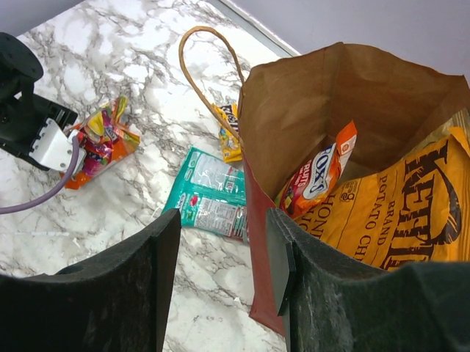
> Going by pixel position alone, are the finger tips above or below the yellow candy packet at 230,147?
below
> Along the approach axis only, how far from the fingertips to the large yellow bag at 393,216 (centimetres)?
about 7.2 cm
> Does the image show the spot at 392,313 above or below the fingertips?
below
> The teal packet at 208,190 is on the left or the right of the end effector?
left
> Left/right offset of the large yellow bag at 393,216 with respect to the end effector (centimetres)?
right 16.9 cm
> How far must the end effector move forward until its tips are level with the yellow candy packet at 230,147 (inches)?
about 10.9 in
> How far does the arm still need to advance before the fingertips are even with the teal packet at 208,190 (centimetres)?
about 19.9 cm
